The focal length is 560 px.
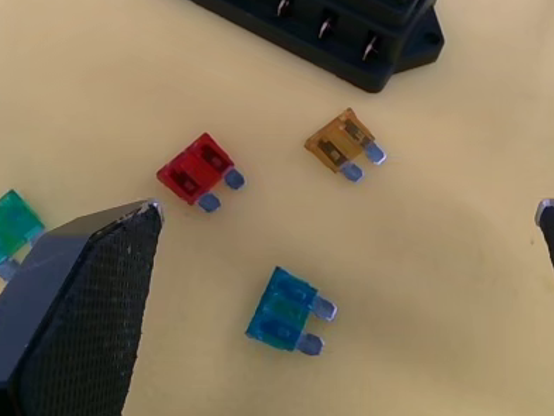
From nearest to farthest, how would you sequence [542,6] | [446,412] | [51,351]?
[51,351]
[446,412]
[542,6]

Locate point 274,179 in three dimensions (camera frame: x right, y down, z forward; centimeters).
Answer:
(-0.1, -0.8, 15.9)

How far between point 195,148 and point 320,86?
4.9 centimetres

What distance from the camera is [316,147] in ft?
0.53

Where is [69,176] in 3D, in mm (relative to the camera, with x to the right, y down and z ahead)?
(-56, -8, 151)

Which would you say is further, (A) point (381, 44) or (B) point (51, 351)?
(A) point (381, 44)

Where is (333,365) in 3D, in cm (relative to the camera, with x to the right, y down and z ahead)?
(1.4, 3.8, 13.6)

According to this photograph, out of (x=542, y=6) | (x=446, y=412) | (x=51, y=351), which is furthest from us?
(x=542, y=6)

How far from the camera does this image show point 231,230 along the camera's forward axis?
0.495 ft

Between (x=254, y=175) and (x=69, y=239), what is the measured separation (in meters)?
0.08

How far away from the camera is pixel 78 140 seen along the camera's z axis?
0.15 meters

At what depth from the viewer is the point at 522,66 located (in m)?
0.18

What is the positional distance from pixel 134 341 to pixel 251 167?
0.08 meters

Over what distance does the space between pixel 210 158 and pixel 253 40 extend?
0.165ft

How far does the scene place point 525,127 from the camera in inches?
6.88

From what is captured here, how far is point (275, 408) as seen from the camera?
13.1cm

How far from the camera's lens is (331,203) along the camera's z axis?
0.16 meters

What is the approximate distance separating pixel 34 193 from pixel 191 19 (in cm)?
7.6

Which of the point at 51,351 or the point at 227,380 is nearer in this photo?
the point at 51,351

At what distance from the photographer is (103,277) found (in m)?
0.08

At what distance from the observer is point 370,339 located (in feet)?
0.46
